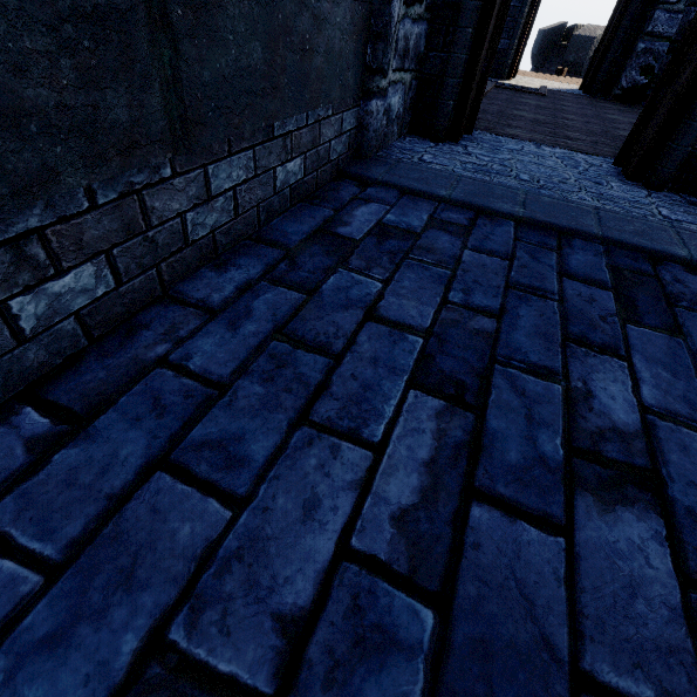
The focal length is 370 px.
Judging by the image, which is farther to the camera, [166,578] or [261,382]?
[261,382]

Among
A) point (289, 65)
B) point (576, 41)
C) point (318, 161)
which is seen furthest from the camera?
point (576, 41)

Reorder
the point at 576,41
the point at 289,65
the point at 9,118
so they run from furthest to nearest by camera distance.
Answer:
1. the point at 576,41
2. the point at 289,65
3. the point at 9,118

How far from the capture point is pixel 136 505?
98cm

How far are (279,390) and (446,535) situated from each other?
0.68 meters

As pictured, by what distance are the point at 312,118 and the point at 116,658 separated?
2603mm

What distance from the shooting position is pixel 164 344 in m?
1.43

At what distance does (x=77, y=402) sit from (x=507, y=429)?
1.43 meters

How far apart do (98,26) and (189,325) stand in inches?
37.2

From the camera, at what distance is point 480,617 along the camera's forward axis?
0.88 m

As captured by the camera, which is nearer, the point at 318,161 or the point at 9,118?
the point at 9,118

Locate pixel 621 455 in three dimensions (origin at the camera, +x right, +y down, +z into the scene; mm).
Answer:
(937, 367, 1298)

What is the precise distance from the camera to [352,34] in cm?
242

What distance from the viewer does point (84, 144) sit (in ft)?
3.68

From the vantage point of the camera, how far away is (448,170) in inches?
128

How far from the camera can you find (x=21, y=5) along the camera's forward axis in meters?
0.88

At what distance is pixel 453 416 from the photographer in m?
1.33

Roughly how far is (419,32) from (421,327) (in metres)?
3.19

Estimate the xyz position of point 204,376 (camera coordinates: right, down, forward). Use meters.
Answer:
(-0.52, 0.10, 1.35)

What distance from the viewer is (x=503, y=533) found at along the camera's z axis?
104 cm

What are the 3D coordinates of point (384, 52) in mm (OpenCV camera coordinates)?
(271, -2202, 2788)

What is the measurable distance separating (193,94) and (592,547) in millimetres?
2017

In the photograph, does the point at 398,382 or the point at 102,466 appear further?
the point at 398,382
